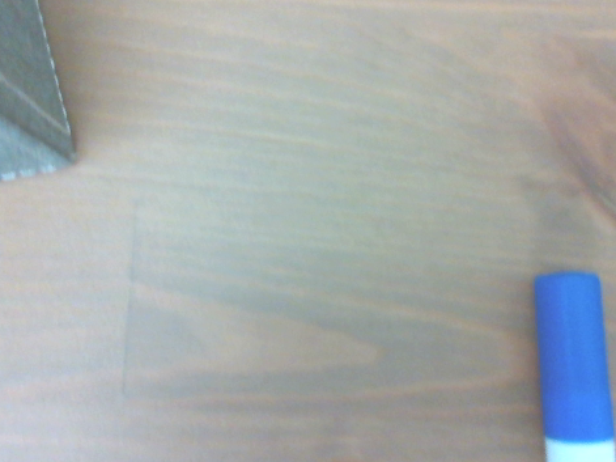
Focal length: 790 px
Measured from the camera, point [310, 55] is 20 cm away.
In this image, the depth of point [182, 169] is roughly 20 cm.
The range from the camera to point [360, 199] is 20 cm.
The direct distance between point [296, 145] and the marker at [577, 420] works out to 9 cm.
The marker at [577, 420] lies at roughly 18 cm from the camera.
From the lens, point [287, 198] is about 20 cm away.
